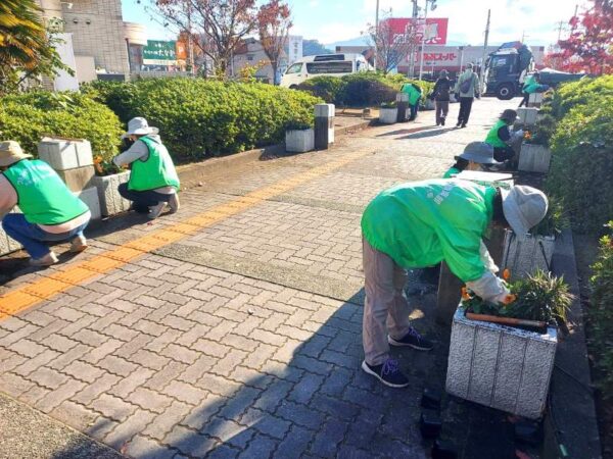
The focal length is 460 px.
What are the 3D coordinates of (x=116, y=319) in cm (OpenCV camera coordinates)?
(-160, 76, 388)

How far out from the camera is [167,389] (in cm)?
308

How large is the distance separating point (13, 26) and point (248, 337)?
5.17m

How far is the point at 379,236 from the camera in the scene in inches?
111

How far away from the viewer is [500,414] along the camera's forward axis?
2.89 m

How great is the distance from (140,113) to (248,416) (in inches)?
254

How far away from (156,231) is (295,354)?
3.23m

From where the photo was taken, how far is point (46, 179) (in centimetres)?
459

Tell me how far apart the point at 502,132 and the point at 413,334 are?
6559 millimetres

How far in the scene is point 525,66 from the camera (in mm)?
31656

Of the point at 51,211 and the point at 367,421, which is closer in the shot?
the point at 367,421

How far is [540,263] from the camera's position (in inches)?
163

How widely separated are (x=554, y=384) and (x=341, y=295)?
6.22 feet

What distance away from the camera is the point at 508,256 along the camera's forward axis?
4207mm

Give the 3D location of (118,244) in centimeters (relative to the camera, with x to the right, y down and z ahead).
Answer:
(-225, 18, 549)

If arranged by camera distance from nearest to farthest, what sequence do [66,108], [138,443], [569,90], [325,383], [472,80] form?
[138,443], [325,383], [66,108], [569,90], [472,80]

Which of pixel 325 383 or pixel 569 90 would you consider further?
pixel 569 90

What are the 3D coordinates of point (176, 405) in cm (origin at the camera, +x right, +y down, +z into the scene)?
(-83, 112, 293)

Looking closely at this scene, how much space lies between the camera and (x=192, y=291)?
14.4 feet

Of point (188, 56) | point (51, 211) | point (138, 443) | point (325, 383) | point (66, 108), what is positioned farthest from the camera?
point (188, 56)

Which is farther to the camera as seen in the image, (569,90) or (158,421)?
(569,90)

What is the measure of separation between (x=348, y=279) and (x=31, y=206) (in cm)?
323

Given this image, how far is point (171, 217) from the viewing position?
646cm
